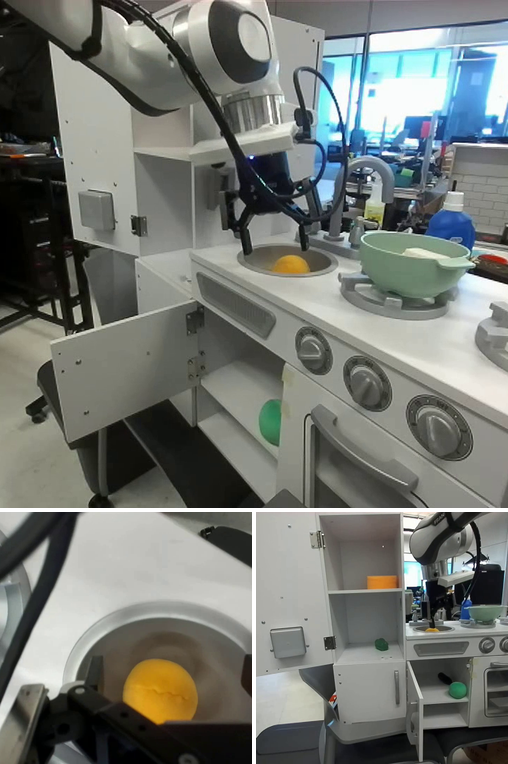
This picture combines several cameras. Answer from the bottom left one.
Q: Judging by depth only, is pixel x=198, y=558 nearer to the viewer than pixel x=154, y=641?
A: Yes
Q: Judging by depth only, is pixel x=22, y=731 nearer to the viewer than pixel x=54, y=624?
A: Yes
Q: i need the depth for the round grey basin at pixel x=170, y=609
A: 175 millimeters
Q: what's the real distance pixel x=154, y=641 to the round grey basin at pixel x=170, y=609
A: 32 millimeters
Q: Estimate the distance from the camera to the yellow ball at pixel x=159, y=690.
A: 191 millimeters
